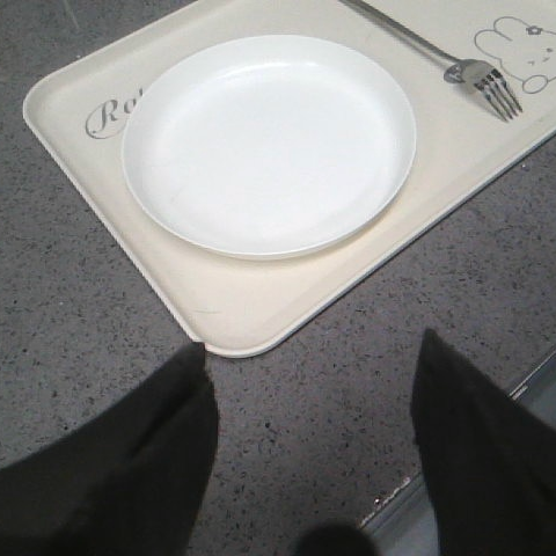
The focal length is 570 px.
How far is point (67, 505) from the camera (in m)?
0.063
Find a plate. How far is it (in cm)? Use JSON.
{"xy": [268, 145], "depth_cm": 37.4}
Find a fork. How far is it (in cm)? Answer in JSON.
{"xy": [478, 74], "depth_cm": 39.3}
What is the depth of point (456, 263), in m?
0.323
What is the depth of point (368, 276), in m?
0.322
